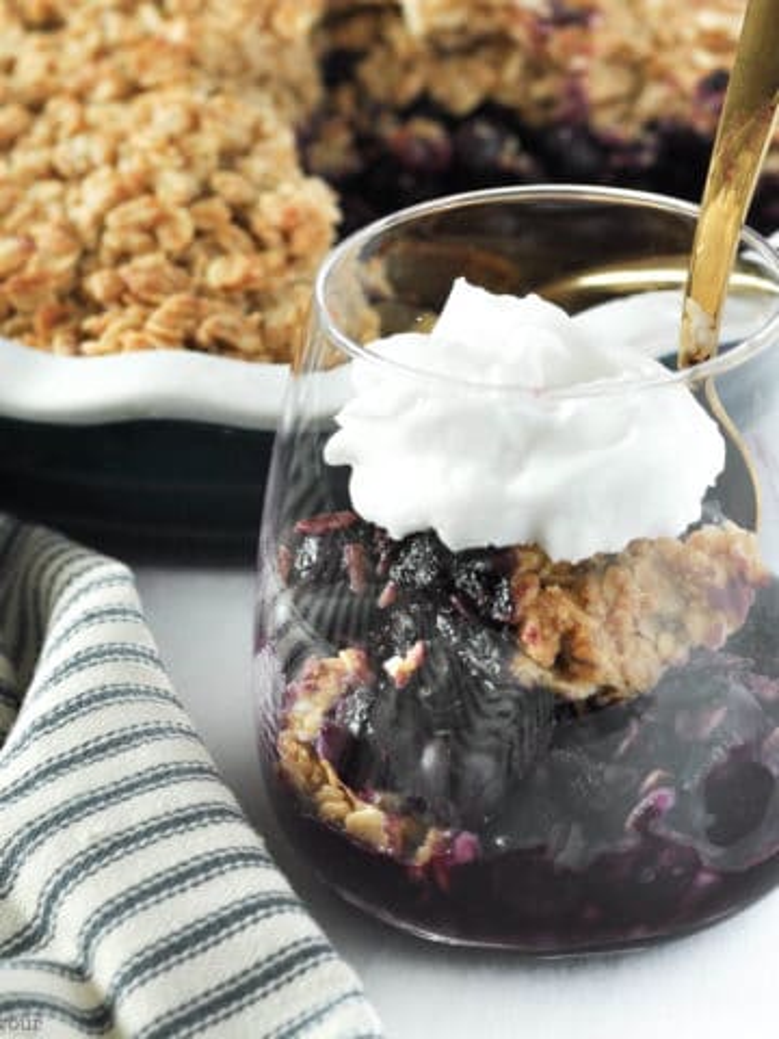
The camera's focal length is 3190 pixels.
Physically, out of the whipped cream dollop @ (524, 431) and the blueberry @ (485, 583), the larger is the whipped cream dollop.
